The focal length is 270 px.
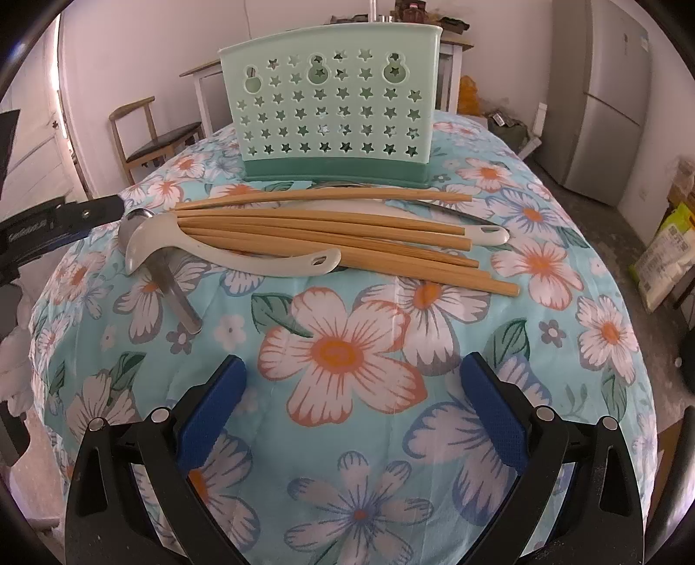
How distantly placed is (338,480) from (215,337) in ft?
0.252

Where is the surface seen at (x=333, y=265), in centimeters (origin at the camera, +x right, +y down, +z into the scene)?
(-1.0, -1.0, 13.1)

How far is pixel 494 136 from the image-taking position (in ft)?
1.028

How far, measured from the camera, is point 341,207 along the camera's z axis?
0.552 feet

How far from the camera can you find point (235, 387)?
8.7 cm

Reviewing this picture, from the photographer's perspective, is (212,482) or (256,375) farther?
(256,375)

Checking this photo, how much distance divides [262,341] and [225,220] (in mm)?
98

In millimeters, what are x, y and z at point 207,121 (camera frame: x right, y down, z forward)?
(-691, -773, 937)

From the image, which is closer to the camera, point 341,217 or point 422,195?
point 341,217

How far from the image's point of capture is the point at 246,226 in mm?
155

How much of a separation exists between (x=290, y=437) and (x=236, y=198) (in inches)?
6.39

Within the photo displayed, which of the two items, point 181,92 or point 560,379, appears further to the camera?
point 181,92

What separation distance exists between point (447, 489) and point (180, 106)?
1.995 m

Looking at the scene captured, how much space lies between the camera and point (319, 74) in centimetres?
15.1

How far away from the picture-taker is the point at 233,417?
85mm

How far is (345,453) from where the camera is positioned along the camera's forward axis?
3.05 inches

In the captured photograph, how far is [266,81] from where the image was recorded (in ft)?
0.519
